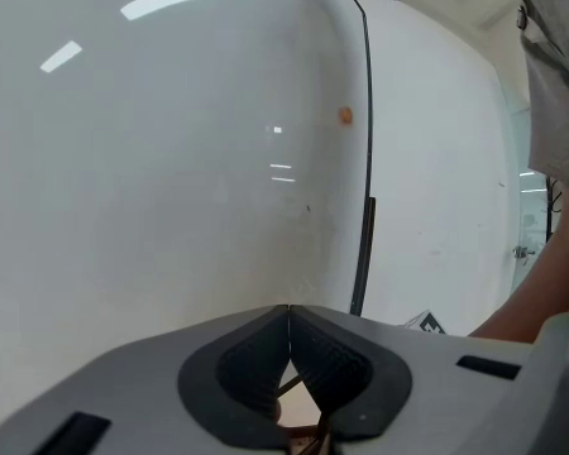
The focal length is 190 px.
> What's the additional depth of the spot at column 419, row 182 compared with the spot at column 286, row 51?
Approximately 0.502 m.
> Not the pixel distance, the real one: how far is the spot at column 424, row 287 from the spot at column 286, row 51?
Approximately 0.959 m.
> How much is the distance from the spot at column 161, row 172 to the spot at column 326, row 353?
Approximately 0.149 m.
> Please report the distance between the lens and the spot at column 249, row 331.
Approximately 0.079 m.
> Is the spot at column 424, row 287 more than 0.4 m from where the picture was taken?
Yep.
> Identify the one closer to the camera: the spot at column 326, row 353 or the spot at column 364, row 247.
The spot at column 326, row 353.
